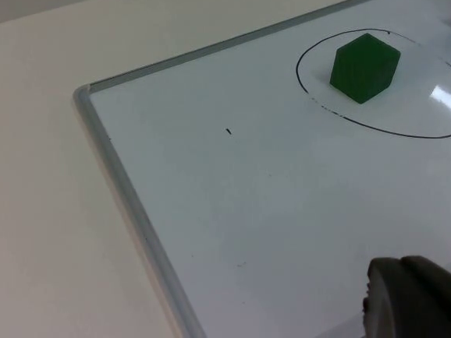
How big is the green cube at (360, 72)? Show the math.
Actual size ≈ 6.8 cm
Endpoints: (348, 95), (379, 40)
Apparent size = √((379 − 348)² + (95 − 40)²) = 63 px
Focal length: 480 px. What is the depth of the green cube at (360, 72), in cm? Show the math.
Distance = focal length × actual size / apparent size = 480 × 6.8 / 63 = 51.8 cm
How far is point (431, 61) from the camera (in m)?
0.597
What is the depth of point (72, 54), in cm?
62.7
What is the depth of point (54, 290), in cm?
40.9
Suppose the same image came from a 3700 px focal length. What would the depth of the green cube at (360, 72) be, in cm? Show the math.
Distance = focal length × actual size / apparent size = 3700 × 6.8 / 63 = 399.4 cm
